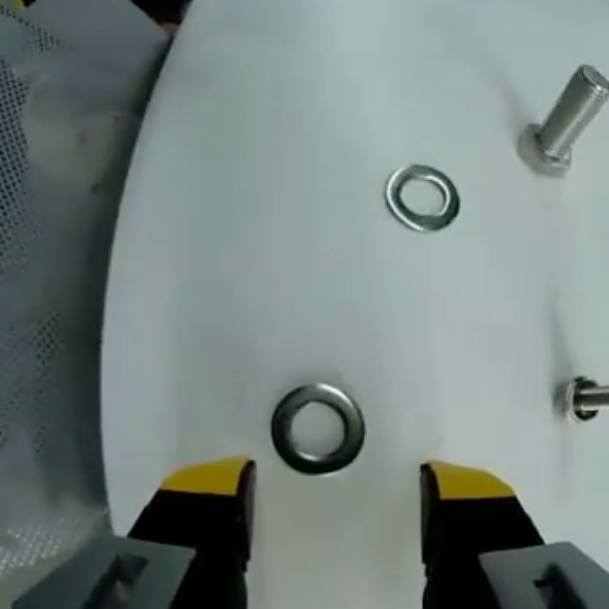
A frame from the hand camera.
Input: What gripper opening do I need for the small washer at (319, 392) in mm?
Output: Looks like 35 millimeters.
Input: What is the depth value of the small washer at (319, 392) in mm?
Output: 139 millimeters from the camera.
